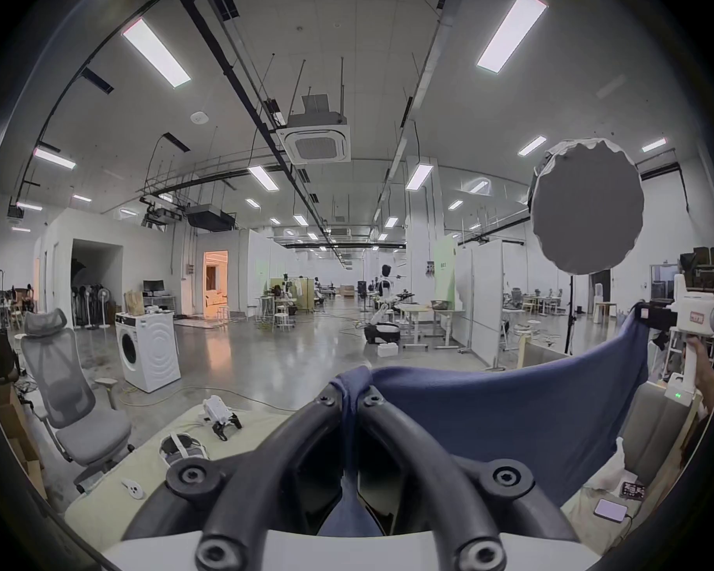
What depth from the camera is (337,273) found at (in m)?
7.391

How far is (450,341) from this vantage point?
4.158 m

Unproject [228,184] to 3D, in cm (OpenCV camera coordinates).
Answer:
(-418.8, -336.9, 598.5)

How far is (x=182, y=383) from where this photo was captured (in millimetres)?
1973

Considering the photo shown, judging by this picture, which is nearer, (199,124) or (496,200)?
(199,124)

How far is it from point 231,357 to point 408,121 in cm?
535.3

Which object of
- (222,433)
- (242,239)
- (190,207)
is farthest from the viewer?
(242,239)

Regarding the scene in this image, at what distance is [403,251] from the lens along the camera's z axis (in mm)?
7260

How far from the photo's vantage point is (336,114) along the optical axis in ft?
8.431

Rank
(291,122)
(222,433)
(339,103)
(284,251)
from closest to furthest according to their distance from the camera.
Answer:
(222,433), (291,122), (339,103), (284,251)

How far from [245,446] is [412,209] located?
6.595 m

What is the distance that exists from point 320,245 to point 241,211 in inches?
121.69

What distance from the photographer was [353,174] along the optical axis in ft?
22.094

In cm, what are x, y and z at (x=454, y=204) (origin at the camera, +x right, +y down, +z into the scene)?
(341.6, -285.5, 698.1)

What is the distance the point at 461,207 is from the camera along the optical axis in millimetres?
7190

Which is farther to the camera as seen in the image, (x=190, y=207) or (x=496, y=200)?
(x=496, y=200)

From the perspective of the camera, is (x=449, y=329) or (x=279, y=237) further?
(x=279, y=237)

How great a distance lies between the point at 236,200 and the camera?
657.1 centimetres

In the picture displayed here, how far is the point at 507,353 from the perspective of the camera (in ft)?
10.605

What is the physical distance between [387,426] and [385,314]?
16.068ft

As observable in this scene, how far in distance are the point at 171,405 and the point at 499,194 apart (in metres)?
9.605

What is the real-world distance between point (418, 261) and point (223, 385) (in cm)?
546.9

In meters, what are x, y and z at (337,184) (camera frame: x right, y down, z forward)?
(-0.654, -3.409, 6.943)
